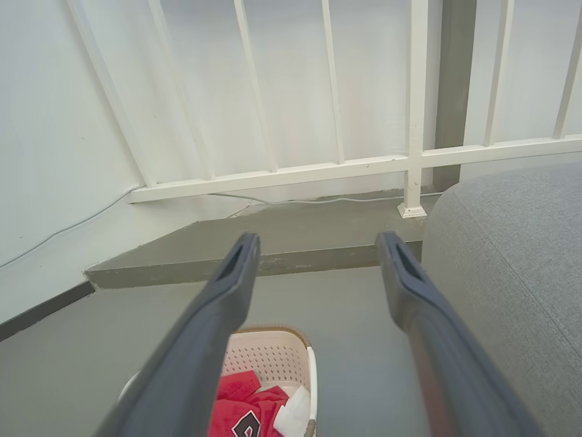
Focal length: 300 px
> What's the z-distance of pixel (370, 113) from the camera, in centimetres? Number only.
101.7
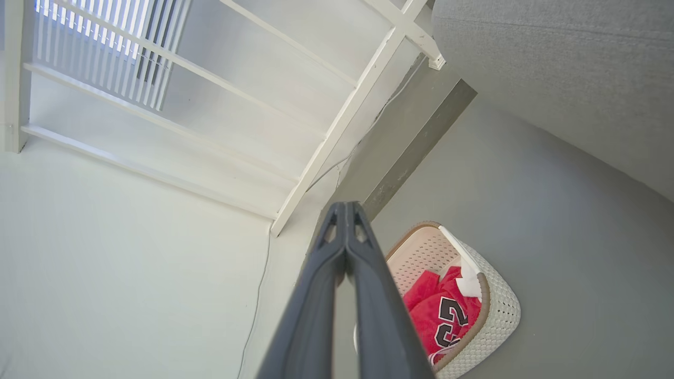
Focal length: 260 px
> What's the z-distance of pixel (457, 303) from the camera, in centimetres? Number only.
47.2
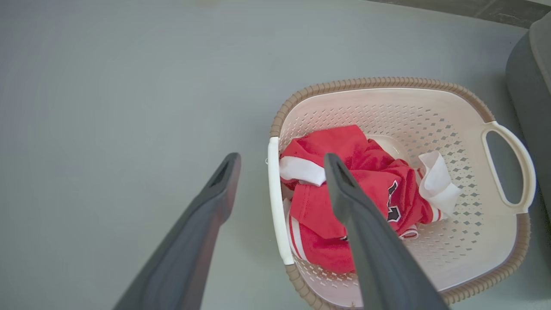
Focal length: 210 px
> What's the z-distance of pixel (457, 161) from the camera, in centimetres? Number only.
27.8
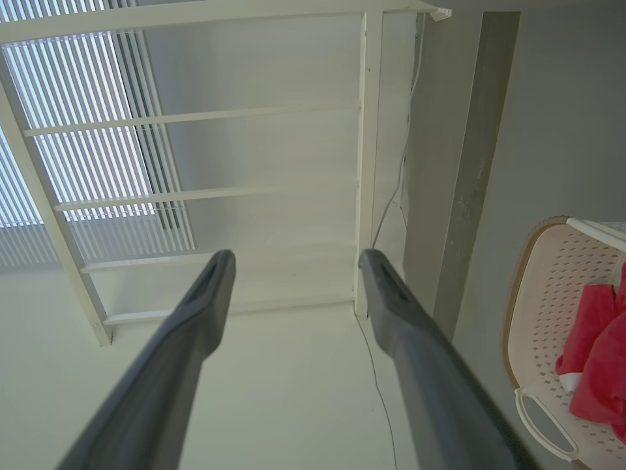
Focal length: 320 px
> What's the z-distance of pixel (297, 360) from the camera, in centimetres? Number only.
103.8
